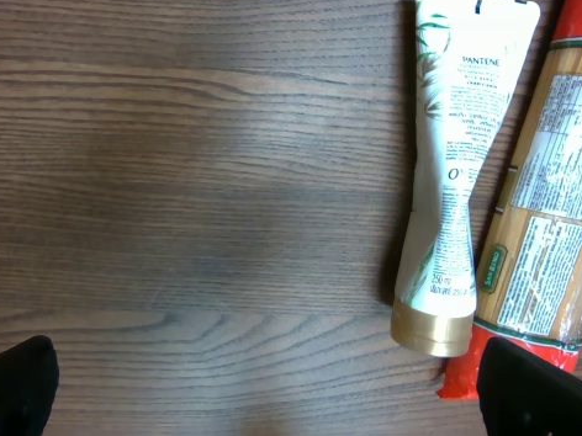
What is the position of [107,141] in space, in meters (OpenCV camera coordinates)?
(-0.115, -0.048, 0.243)

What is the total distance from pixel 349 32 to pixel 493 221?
156mm

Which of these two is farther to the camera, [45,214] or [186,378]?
[186,378]

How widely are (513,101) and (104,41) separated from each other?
26.1 centimetres

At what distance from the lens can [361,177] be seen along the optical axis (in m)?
0.269

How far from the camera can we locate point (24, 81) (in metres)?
0.229

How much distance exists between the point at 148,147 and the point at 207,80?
5.6 cm

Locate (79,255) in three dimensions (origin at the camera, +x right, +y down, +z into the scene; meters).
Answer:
(-0.142, 0.025, 0.258)

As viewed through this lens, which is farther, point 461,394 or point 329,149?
point 461,394

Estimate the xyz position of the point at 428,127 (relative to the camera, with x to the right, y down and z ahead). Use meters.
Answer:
(0.077, -0.051, 0.231)

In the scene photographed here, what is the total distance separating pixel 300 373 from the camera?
11.75 inches

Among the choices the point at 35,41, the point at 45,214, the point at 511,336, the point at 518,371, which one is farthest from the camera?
the point at 511,336

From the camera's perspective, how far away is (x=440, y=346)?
0.242 m

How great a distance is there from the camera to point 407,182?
27.3cm

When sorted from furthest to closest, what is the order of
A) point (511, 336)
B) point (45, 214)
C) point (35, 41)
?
point (511, 336) > point (45, 214) > point (35, 41)

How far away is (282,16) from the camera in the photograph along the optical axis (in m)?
0.239

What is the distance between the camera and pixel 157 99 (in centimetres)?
24.1

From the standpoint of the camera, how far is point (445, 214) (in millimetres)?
227

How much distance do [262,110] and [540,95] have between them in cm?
17.2

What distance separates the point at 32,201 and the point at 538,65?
0.336 metres

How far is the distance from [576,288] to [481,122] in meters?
0.129

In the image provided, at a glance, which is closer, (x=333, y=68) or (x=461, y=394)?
(x=333, y=68)

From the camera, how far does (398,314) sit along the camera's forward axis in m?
0.256
